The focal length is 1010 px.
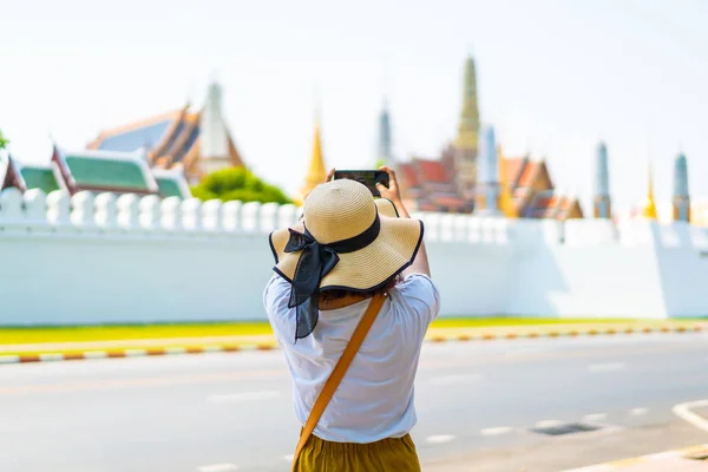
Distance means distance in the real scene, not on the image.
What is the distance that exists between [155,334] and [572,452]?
1209 cm

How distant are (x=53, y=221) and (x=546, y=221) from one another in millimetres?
13763

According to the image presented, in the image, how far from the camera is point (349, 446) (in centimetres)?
308

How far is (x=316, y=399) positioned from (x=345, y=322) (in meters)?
0.28

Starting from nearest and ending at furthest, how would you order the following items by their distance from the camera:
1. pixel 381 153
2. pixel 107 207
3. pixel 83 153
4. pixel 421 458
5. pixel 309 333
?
pixel 309 333 < pixel 421 458 < pixel 107 207 < pixel 83 153 < pixel 381 153

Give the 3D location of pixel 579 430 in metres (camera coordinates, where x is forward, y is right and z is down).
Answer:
(8.42, 1.88, 1.62)

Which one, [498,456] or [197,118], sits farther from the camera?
[197,118]

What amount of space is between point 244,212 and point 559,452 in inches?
630

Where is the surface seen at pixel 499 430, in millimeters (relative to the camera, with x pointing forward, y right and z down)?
(8352, 1205, 1605)

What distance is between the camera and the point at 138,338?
1736cm

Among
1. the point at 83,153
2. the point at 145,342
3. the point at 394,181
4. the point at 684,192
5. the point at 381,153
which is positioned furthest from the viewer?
the point at 381,153

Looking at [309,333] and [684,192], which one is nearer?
[309,333]

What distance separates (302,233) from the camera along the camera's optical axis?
3064mm

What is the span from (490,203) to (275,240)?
39.9 meters

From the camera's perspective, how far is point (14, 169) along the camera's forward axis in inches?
1592

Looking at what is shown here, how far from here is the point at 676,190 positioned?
64812 mm

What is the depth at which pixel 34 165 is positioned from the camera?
139 ft

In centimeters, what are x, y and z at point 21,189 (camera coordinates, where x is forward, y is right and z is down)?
(3978, -1309, -184)

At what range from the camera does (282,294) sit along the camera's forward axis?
3.11 metres

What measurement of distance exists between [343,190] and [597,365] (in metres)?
11.8

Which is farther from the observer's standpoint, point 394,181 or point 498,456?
point 498,456

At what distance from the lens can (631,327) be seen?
22250mm

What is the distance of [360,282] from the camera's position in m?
2.90
